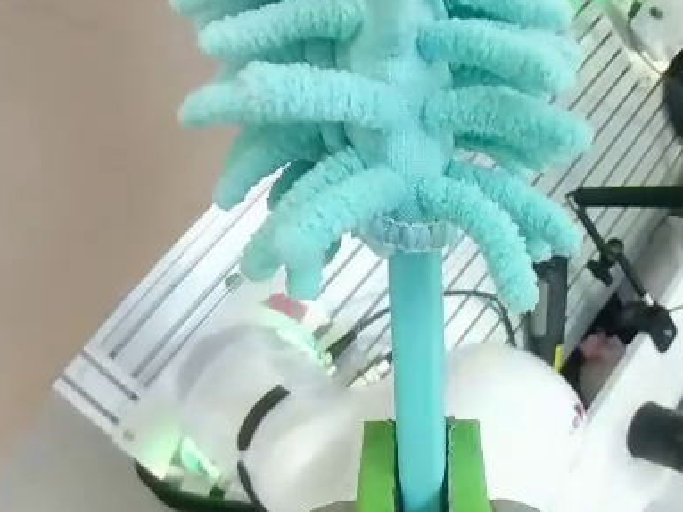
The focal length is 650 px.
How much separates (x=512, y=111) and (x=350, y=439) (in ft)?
1.086

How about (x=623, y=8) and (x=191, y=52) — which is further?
(x=623, y=8)

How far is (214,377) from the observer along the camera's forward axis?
58.0 cm

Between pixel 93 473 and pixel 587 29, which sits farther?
pixel 93 473

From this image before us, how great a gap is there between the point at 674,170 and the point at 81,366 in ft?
2.924

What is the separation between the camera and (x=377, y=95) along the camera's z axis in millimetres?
91

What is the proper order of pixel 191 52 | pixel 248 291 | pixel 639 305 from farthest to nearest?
1. pixel 639 305
2. pixel 248 291
3. pixel 191 52

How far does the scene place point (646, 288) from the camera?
851 mm

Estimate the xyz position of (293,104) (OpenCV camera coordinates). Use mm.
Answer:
(-7, -21, 90)

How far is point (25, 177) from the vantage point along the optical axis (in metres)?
0.432

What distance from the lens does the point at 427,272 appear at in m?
0.110

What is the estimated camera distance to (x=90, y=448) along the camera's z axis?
1291 mm

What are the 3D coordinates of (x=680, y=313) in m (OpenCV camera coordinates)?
(0.471, 0.076, 0.816)

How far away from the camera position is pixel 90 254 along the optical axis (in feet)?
1.495

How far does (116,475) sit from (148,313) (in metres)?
0.869

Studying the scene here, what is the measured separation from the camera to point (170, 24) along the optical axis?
46.7 centimetres

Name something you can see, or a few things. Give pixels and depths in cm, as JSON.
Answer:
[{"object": "fluffy teal duster", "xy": [377, 74], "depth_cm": 9.3}]

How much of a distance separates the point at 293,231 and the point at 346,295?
0.611m
